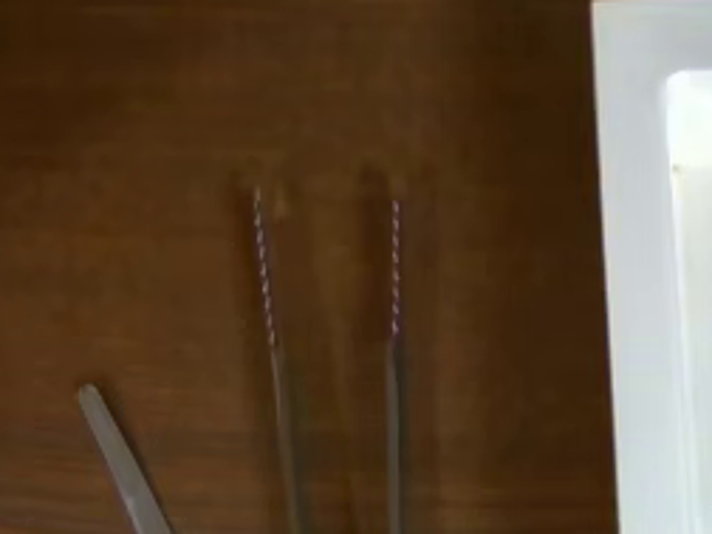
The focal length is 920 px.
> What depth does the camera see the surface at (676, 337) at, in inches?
~8.4 inches
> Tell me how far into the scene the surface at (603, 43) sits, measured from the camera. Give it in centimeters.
~22.9 centimeters
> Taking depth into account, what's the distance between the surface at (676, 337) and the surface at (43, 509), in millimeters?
~189 millimeters
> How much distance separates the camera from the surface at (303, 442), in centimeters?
~27.5 centimeters
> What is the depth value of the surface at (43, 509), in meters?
~0.285 meters
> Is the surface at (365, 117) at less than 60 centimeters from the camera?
yes
